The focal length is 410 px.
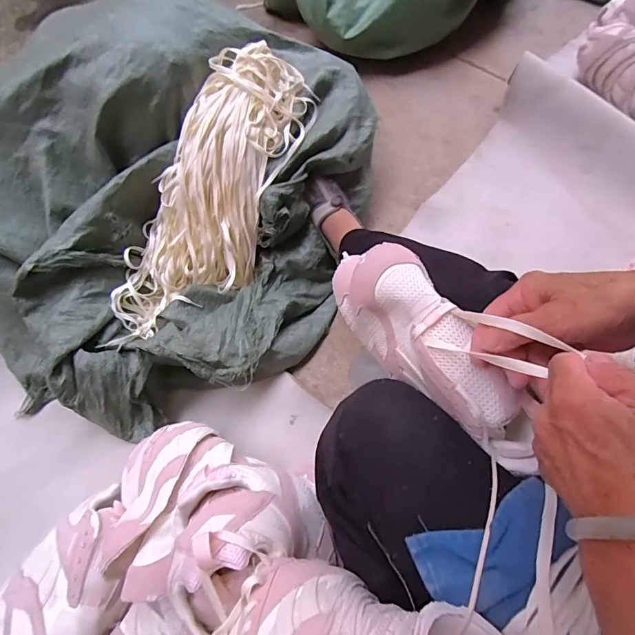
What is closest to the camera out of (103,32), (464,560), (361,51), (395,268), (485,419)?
(464,560)

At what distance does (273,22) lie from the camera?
1.276 meters

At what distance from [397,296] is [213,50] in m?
0.590

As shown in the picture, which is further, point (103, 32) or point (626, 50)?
point (626, 50)

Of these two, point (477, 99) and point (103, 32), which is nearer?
point (103, 32)

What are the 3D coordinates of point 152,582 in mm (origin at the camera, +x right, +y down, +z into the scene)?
(-183, 294, 458)

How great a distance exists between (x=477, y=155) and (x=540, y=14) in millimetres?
650

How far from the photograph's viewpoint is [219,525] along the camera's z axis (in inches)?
15.19

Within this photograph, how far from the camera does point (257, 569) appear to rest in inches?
14.75

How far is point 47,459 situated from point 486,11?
153.5 centimetres

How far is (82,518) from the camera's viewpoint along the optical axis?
536 mm

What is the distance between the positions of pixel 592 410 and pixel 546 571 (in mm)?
133

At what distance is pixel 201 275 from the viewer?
749 mm

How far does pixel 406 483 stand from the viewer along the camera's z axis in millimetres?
330

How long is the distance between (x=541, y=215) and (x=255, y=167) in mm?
617

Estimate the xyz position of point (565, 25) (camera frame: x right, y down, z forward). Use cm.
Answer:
(71.8, -84.3, 119.4)

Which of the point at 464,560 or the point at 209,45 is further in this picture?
the point at 209,45

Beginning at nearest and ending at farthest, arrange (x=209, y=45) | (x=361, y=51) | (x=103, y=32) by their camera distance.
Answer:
(x=103, y=32) < (x=209, y=45) < (x=361, y=51)

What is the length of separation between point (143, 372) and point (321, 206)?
0.409 meters

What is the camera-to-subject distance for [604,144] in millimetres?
918

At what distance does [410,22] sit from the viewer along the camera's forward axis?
40.65 inches

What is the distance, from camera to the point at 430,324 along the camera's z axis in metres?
0.369

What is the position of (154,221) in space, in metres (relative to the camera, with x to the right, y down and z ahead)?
(-0.294, -0.173, 0.746)
